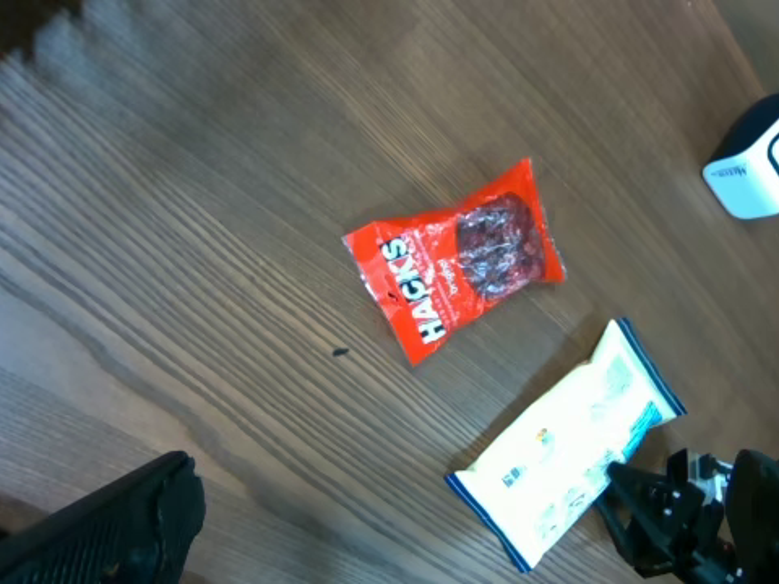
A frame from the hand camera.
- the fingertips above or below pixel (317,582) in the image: above
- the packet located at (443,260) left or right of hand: left
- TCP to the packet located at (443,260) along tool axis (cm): 30.8
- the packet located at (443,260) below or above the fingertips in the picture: above
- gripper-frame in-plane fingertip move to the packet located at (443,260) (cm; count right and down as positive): (-1.7, 8.5)
